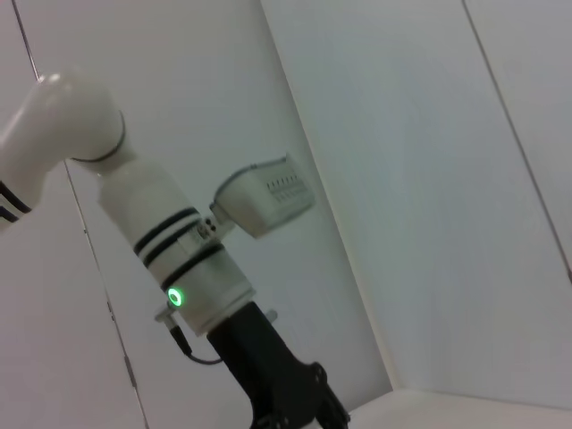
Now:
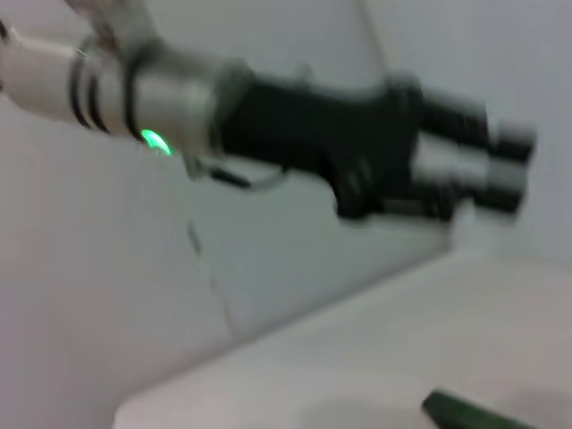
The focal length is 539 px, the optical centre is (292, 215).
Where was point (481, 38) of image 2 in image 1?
[411, 184]
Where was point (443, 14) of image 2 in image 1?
[377, 164]
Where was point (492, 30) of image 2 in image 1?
[420, 177]
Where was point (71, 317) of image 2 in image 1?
out of view
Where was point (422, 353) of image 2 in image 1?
out of view
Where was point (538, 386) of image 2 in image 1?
out of view
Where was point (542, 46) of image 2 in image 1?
[464, 189]
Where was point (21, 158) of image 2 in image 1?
out of view
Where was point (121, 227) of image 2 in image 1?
[53, 355]
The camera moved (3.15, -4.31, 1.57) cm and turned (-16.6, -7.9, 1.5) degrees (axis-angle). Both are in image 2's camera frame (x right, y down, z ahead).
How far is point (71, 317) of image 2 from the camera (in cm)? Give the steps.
Same point in image 1: out of view, so can't triangulate
Depth by eye ~ 74.7 cm
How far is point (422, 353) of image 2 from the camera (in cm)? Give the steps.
Same point in image 1: out of view, so can't triangulate
Depth by eye ~ 61.1 cm
